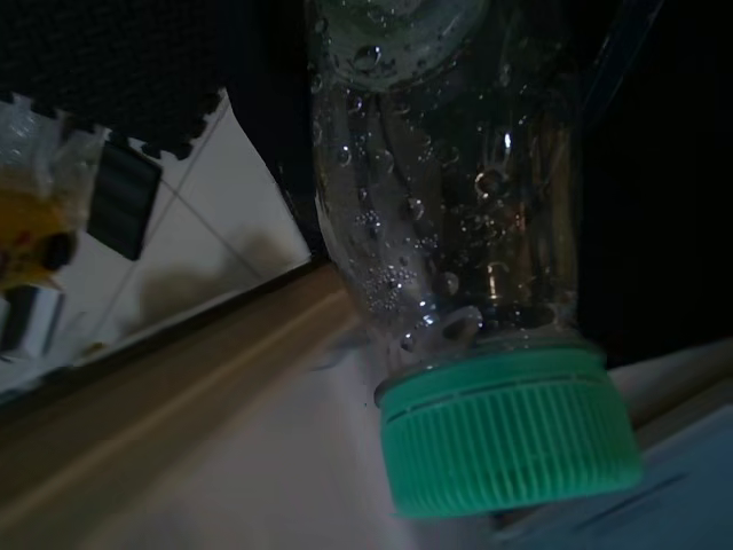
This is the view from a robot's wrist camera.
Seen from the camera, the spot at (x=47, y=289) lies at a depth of 1058 mm.
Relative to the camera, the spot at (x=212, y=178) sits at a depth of 873 mm.
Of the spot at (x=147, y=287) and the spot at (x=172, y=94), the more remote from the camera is the spot at (x=147, y=287).
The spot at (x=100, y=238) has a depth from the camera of 974 mm.
